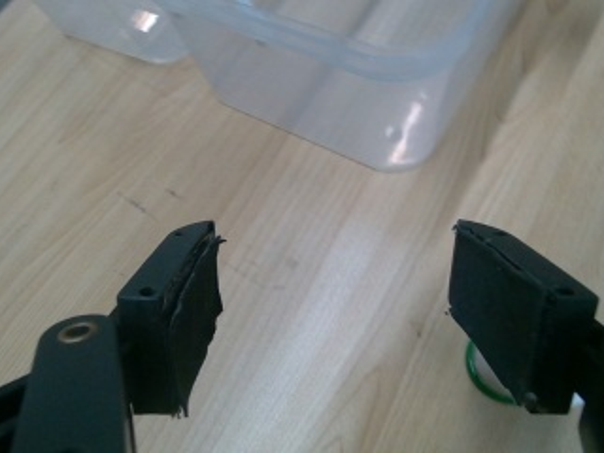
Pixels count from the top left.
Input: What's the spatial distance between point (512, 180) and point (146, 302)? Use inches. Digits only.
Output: 9.2
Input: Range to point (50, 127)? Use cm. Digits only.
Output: 32.7
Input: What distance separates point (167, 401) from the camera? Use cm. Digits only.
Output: 7.3
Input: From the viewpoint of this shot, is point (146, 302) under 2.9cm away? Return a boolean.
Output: False
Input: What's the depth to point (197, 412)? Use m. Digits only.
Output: 0.223
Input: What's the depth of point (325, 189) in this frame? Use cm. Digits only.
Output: 26.2
